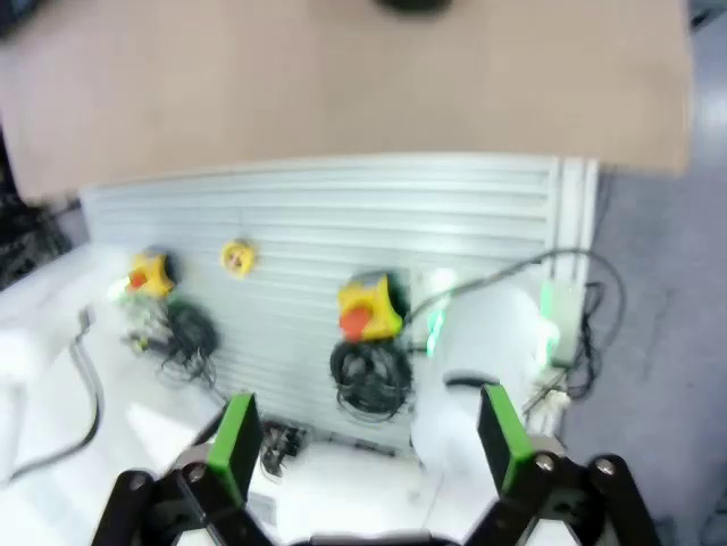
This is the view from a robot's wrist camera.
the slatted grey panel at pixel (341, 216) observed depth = 0.60 m
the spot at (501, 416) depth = 0.12 m
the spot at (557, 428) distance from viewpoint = 0.64 m
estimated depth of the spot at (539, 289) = 0.52 m
